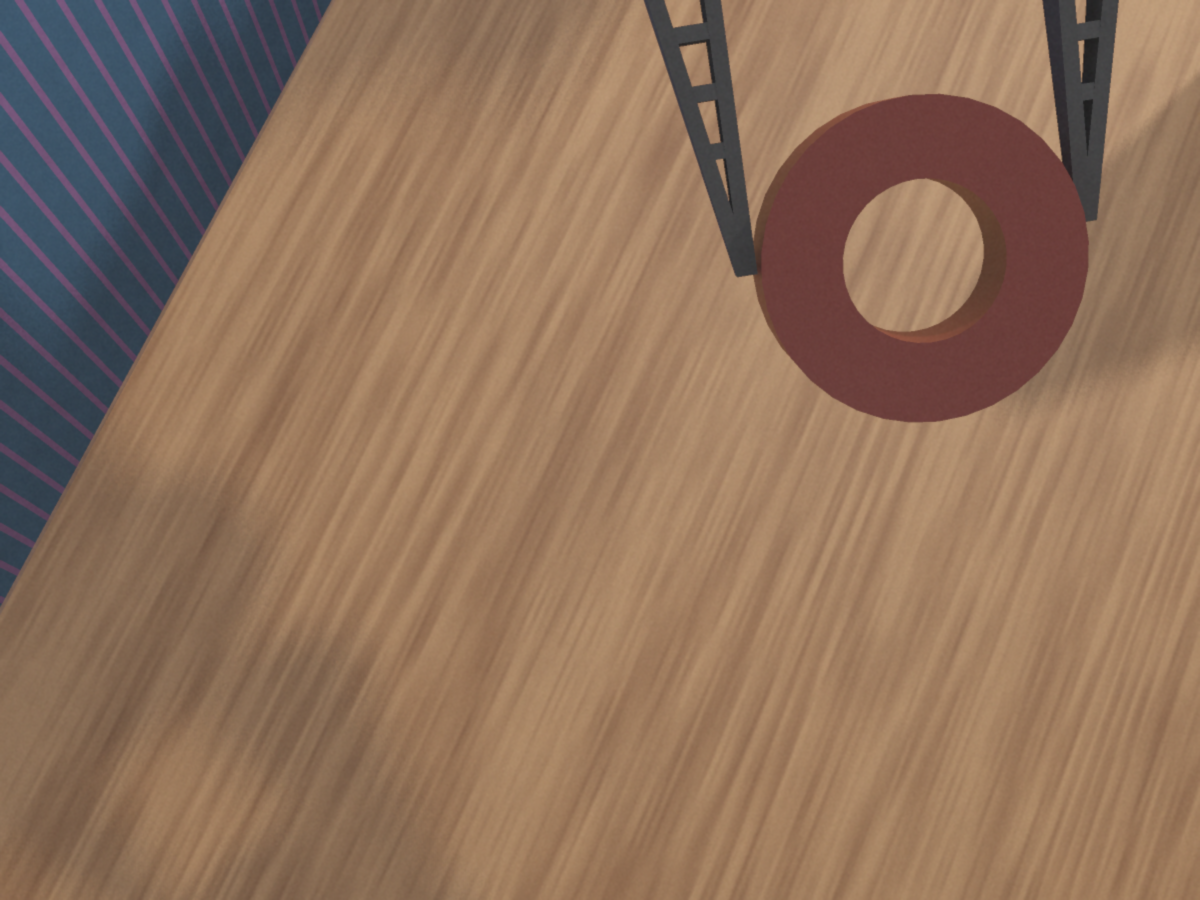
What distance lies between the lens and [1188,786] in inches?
18.17

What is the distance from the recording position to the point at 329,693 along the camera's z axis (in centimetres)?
46.7

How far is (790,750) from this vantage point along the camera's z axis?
464 mm

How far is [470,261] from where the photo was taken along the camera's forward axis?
0.50 m

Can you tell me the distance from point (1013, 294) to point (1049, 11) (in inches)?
2.21

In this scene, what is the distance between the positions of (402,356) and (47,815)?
0.17 metres

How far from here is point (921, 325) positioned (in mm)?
498

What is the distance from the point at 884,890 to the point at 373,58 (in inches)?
12.22

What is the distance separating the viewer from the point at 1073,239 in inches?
11.98

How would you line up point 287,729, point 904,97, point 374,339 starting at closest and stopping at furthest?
point 904,97, point 287,729, point 374,339

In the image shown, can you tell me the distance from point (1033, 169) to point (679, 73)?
7.1 centimetres

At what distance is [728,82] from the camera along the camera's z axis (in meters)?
0.30

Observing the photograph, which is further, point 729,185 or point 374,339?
point 374,339

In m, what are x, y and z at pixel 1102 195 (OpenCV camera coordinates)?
(0.164, -0.083, 0.510)

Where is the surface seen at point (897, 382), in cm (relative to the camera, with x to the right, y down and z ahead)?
(5.9, -1.3, 31.0)

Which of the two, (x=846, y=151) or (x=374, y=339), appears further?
(x=374, y=339)

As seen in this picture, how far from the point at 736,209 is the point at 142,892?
277 millimetres

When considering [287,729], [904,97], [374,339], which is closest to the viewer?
[904,97]

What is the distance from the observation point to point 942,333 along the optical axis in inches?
12.40

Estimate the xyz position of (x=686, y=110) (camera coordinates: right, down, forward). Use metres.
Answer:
(0.017, -0.066, 0.304)

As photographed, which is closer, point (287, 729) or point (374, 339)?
point (287, 729)

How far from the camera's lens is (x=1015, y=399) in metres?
0.49

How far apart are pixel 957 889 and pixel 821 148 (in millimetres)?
248
